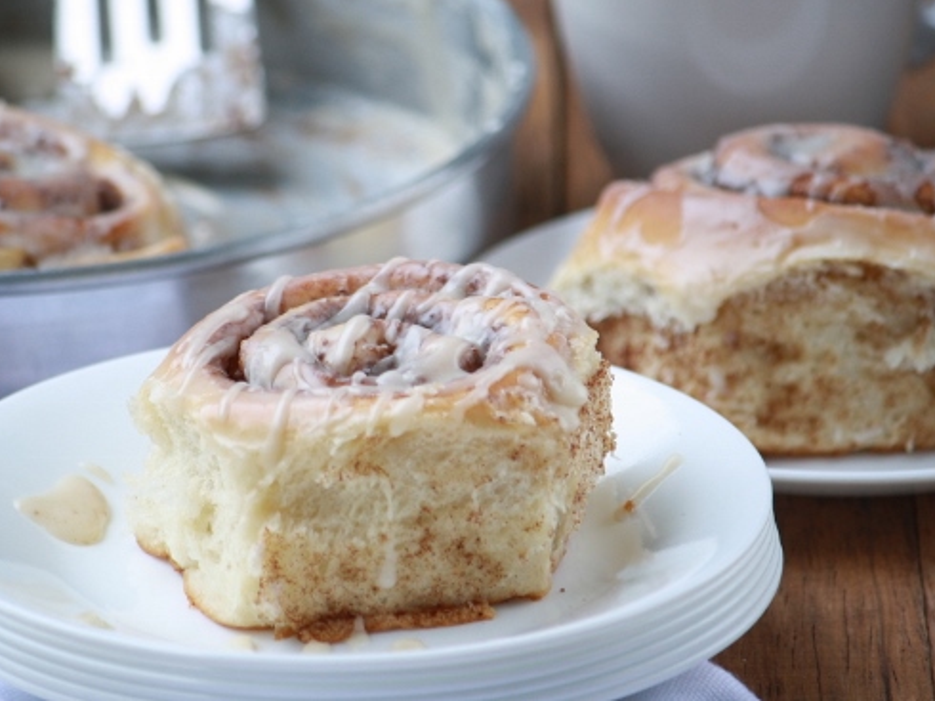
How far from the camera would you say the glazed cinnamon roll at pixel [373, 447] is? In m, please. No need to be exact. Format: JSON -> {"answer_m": 0.44}
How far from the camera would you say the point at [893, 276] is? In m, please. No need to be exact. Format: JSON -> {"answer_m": 0.54}
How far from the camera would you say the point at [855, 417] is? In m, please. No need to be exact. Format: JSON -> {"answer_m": 0.55}
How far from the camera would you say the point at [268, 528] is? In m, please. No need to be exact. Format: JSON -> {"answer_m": 0.45}
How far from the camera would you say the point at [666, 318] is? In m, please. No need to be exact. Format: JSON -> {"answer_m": 0.56}
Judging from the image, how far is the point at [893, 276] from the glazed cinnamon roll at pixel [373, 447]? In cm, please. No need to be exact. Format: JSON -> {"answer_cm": 15}
